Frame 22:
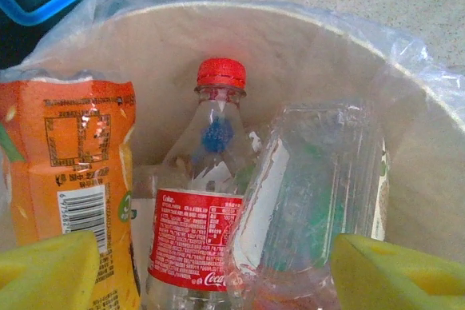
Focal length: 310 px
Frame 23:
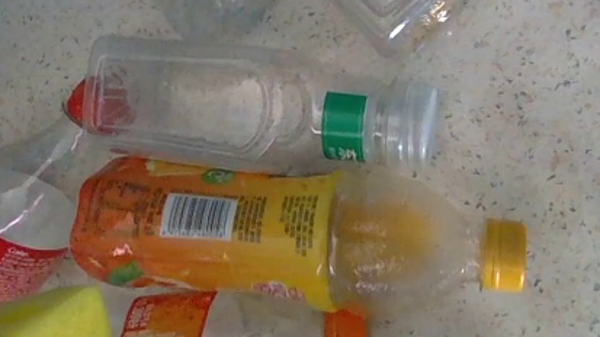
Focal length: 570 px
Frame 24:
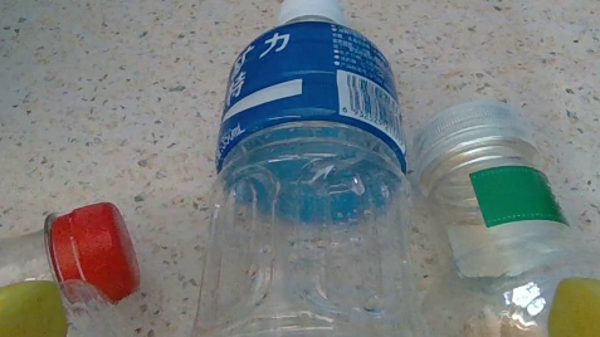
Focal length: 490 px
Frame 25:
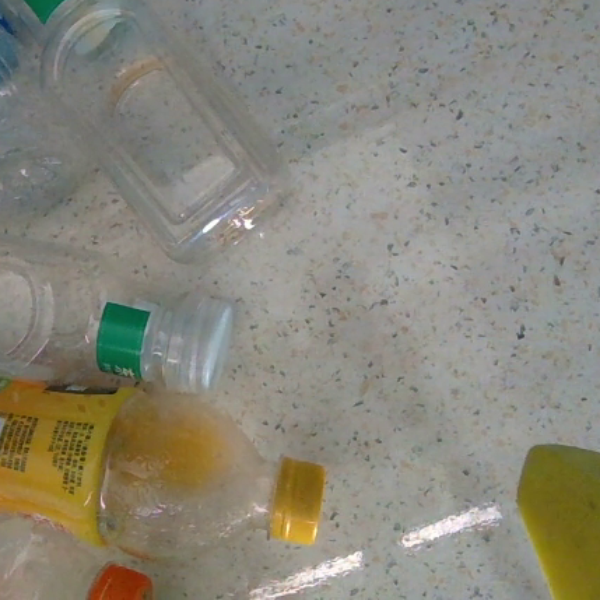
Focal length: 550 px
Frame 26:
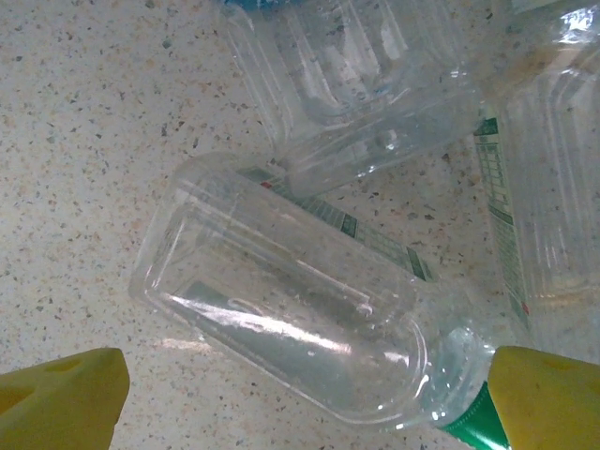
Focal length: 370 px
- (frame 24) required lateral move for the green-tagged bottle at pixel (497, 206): Right
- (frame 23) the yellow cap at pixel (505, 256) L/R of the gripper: Right
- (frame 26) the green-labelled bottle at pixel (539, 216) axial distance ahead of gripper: 62 mm
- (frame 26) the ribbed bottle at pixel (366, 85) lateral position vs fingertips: Right by 24 mm
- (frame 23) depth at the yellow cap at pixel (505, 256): 237 mm
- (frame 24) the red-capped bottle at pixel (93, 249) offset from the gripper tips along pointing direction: 40 mm
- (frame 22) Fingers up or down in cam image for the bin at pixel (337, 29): Up
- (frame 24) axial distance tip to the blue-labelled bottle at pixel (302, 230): 32 mm
